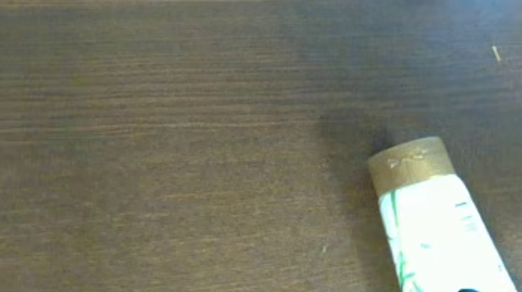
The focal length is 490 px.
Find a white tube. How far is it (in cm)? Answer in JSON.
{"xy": [445, 256], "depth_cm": 27.2}
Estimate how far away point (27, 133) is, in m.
0.32
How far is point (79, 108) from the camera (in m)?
0.33
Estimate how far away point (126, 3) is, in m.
0.37
